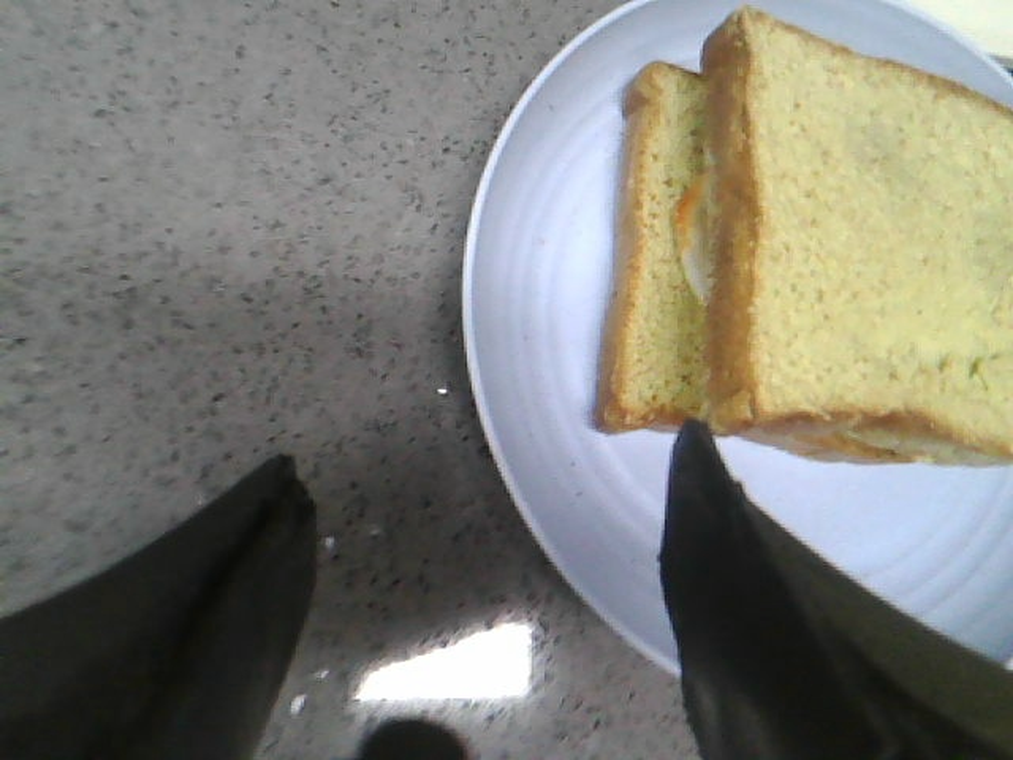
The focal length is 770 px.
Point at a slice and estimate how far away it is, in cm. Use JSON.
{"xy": [652, 379], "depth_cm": 22.5}
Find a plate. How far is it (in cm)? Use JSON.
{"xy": [923, 534], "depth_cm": 25.8}
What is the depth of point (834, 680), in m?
0.072
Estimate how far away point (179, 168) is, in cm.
23.4
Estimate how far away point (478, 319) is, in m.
0.214
